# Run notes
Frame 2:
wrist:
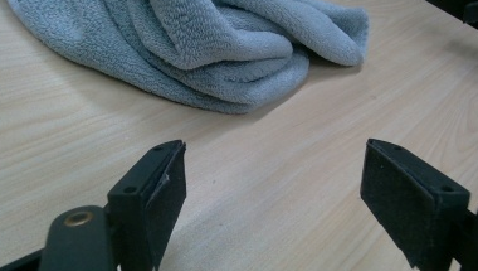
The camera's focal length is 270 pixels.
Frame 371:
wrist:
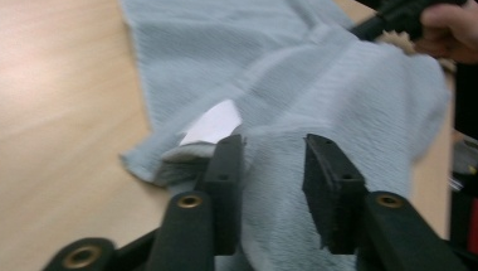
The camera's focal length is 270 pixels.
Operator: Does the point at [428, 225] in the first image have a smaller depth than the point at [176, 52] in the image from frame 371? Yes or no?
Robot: yes
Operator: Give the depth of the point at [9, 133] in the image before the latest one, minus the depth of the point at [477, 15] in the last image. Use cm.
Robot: -16
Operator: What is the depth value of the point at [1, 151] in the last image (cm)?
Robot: 16
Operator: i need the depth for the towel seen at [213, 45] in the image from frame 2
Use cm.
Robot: 15
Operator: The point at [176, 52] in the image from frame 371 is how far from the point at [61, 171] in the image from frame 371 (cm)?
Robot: 13
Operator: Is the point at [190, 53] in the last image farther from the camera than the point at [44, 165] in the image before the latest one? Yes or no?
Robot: yes
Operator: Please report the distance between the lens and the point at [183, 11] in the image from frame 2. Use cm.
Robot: 14
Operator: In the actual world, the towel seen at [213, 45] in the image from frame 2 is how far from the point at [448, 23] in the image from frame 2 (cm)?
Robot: 51
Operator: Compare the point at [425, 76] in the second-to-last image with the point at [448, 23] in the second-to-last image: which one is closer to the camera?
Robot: point at [425, 76] in the second-to-last image
